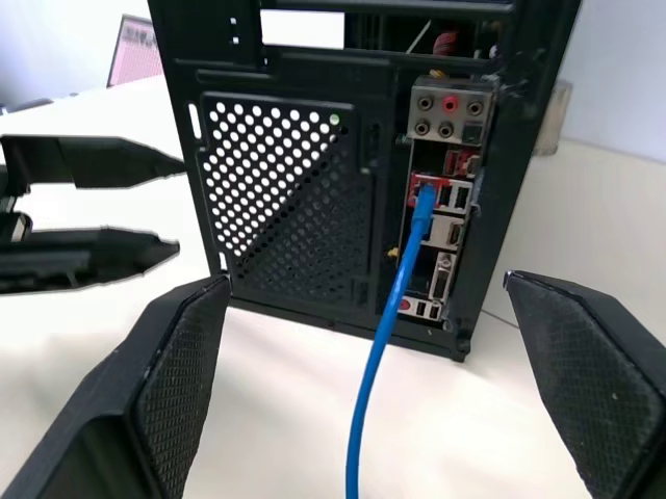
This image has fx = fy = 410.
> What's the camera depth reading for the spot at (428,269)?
24.1 cm
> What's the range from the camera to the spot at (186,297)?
7.9 cm
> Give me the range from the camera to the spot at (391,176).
20.8 cm
